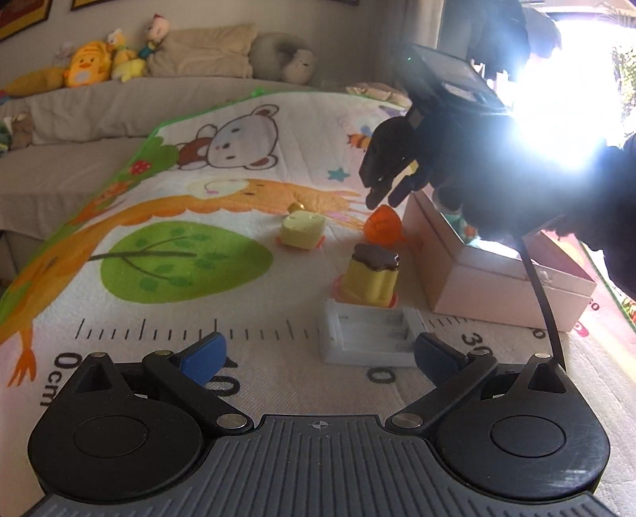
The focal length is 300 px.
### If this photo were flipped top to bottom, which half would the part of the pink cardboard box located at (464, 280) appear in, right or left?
right

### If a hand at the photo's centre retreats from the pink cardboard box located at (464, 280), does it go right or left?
left

